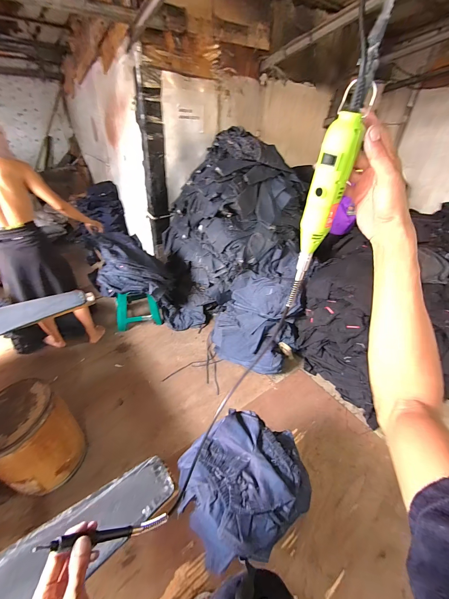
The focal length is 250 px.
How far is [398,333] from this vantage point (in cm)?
34.1

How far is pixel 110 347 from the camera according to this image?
2.298m

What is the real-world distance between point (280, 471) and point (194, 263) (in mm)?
1901

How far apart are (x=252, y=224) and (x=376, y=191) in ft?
6.644

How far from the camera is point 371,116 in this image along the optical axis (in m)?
0.347

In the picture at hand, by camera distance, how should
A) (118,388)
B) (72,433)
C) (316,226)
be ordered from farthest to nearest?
(118,388)
(72,433)
(316,226)

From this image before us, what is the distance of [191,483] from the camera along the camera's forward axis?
99.8 cm

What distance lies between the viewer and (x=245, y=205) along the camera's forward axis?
2.169 m

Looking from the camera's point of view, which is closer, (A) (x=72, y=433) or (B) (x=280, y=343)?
(A) (x=72, y=433)

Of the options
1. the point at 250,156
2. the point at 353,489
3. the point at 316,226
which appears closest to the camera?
the point at 316,226

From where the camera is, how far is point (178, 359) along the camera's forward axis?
2.221 meters

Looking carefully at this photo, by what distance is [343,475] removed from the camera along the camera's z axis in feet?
5.484

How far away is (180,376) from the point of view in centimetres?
206.1

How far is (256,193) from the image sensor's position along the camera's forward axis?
218.1 centimetres

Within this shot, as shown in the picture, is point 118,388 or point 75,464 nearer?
point 75,464

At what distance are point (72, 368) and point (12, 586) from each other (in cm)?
185.7

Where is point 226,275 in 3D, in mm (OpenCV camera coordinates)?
(19, -221, 2330)

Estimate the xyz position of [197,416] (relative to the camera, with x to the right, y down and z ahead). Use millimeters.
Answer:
(-198, 847, 1806)

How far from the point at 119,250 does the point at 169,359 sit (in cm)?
102.8

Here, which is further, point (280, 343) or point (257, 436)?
point (280, 343)

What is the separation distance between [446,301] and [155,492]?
1762mm

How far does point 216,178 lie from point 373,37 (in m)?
2.072

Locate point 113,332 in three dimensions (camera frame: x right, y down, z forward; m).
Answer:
(-1.072, 0.323, 2.411)
